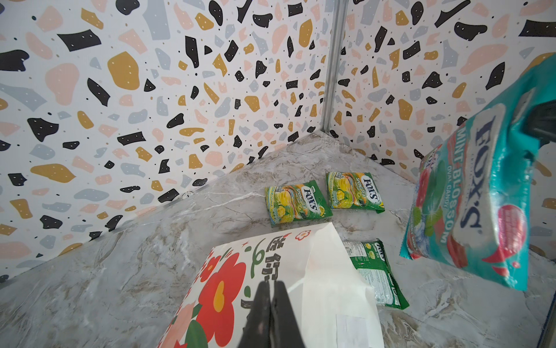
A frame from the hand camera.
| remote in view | no |
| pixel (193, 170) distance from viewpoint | 0.615 m |
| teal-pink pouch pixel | (475, 204) |
